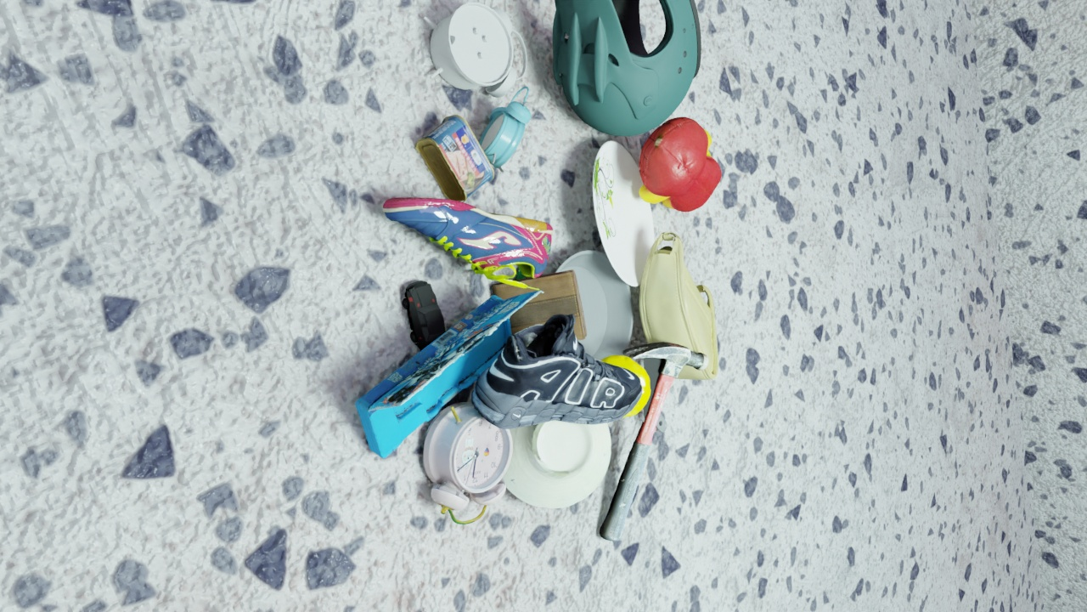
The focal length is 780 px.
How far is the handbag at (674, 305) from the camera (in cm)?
128.6
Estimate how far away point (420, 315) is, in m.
0.977
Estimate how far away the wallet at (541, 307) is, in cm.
108.7
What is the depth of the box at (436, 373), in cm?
96.2
